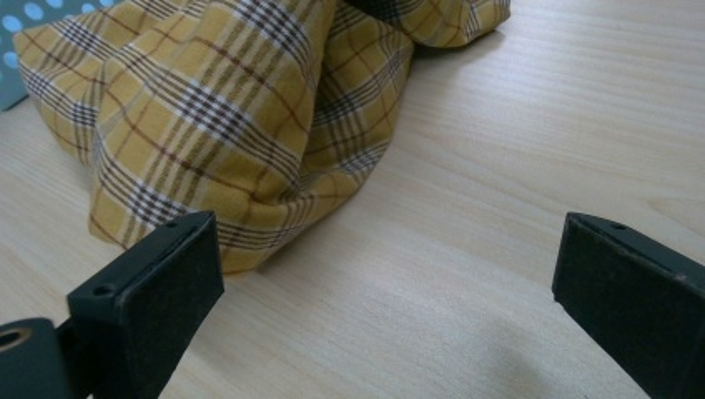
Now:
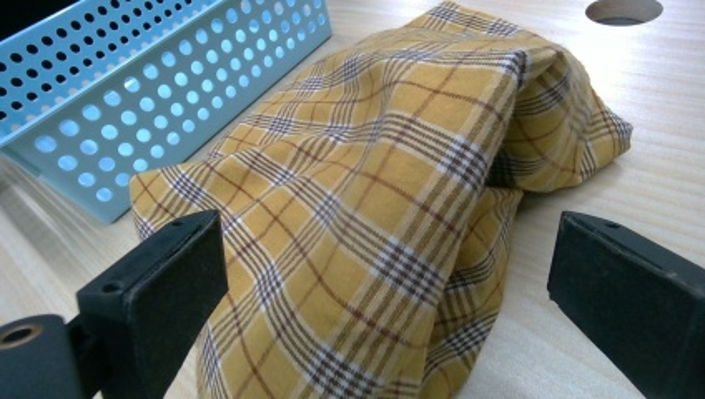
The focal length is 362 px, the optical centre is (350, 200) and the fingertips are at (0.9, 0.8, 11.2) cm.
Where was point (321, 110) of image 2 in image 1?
out of view
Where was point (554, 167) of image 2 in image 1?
[436, 11]
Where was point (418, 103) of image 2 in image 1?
out of view
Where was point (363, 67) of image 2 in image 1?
out of view
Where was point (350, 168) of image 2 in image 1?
out of view
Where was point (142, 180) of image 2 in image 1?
[28, 34]
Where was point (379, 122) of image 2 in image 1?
out of view
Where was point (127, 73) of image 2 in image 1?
out of view
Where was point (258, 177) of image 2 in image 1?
[154, 19]
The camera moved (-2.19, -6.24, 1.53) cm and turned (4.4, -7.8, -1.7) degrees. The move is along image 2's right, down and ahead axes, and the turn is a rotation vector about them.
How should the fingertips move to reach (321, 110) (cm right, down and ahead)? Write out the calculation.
Match in image 1: out of view, so can't triangulate
Depth ≈ 17.7 cm
Right of the camera = (x − centre x) × depth ÷ focal length = (321 − 350) × 17.7 ÷ 362 = -1.4 cm
Down from the camera = (y − centre y) × depth ÷ focal length = (110 − 200) × 17.7 ÷ 362 = -4.4 cm
Offset = (right, down, depth) − fingertips = (-1.4, -4.4, 17.7) − (0.9, 0.8, 11.2) = (-2.3, -5.2, 6.5) cm
Would closing now pinch that exact spot? no
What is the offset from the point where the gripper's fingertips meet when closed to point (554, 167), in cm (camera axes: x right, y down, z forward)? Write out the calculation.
Match in image 1: (436, 11)
Lens distortion: small
With the camera's turn undone = (436, 11) rotated by (-4.4, 7.8, 1.7) degrees = (491, 41)
Shift in y = 41 − 167 = -126 px
Pixels from centre = 41 − 200 = -159 px
Depth = (focal length × move down − pixels from centre × move ahead) ÷ shift = (362 × (-6.24) − (-159) × 1.53) ÷ (-126) = (-2258.88 − (-243.27)) ÷ (-126) = -2015.61 ÷ (-126) = 16.0 cm
Right of the camera = (x − centre x) × depth ÷ focal length = (554 − 350) × 16.0 ÷ 362 = 9.0 cm
Down from the camera = (y − centre y) × depth ÷ focal length = (167 − 200) × 16.0 ÷ 362 = -1.5 cm
Offset = (right, down, depth) − fingertips = (9.0, -1.5, 16.0) − (0.9, 0.8, 11.2) = (8.1, -2.3, 4.8) cm
Would closing now pinch that exact spot? no
